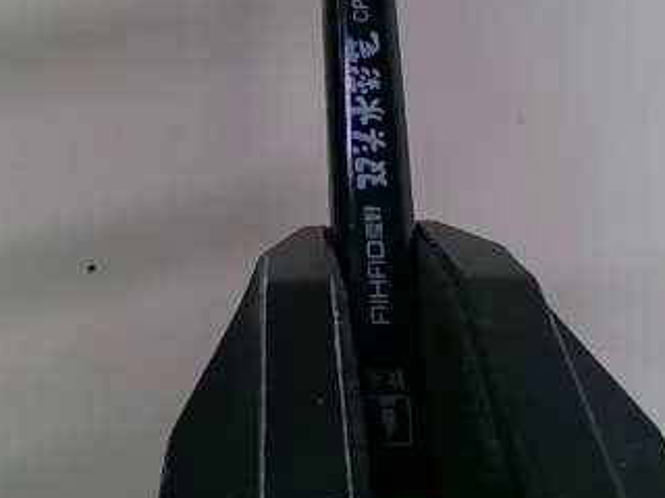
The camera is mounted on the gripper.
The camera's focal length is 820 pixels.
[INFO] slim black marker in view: true
